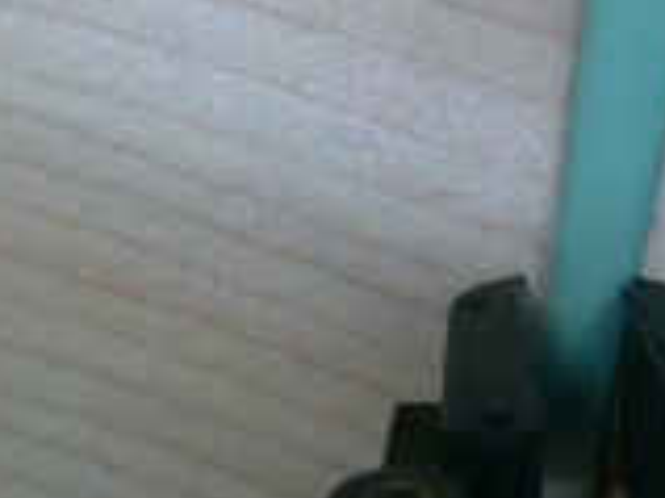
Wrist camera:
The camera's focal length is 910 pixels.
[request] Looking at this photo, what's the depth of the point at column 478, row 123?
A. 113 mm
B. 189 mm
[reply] A.
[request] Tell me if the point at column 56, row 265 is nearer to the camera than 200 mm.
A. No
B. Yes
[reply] B.
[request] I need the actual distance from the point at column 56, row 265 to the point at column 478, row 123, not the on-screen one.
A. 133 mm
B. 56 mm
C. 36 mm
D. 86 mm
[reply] B.
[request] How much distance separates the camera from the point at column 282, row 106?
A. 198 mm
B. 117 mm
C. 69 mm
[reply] B.
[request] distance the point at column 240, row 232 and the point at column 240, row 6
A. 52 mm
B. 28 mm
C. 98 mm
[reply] B.
